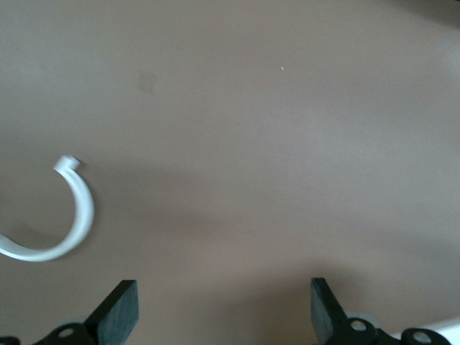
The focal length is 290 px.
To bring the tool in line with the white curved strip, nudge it left.
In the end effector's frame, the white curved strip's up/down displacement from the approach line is 5 cm up.
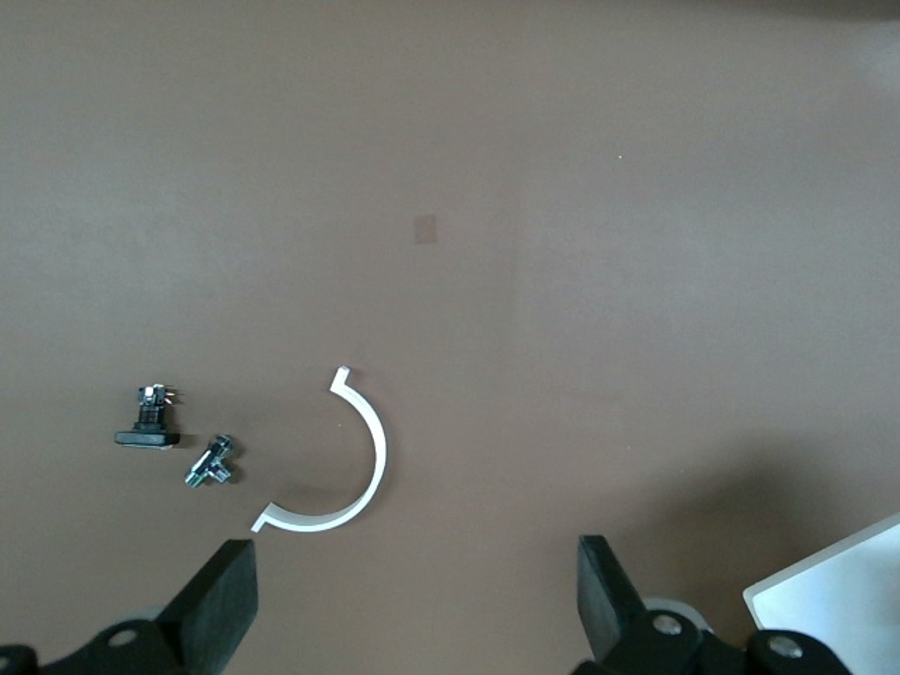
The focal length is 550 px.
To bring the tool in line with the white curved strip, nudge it left.
